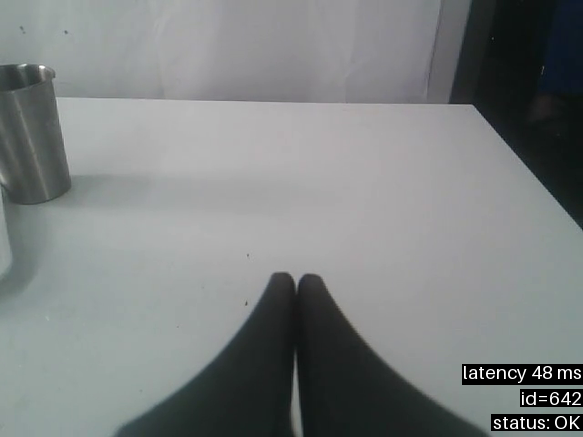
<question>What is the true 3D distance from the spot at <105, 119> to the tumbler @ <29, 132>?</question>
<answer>237 millimetres.</answer>
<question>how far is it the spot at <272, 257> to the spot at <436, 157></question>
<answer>288 millimetres.</answer>
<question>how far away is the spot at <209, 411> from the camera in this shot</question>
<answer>60 millimetres.</answer>
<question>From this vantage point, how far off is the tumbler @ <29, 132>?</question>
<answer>428 millimetres.</answer>
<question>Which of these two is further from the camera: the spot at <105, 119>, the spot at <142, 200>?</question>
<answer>The spot at <105, 119>.</answer>
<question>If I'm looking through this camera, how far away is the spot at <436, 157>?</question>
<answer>575 millimetres.</answer>
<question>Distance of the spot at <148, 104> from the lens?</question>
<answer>713 millimetres.</answer>
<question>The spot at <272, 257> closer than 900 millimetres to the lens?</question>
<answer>Yep.</answer>
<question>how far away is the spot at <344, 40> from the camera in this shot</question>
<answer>681 millimetres.</answer>
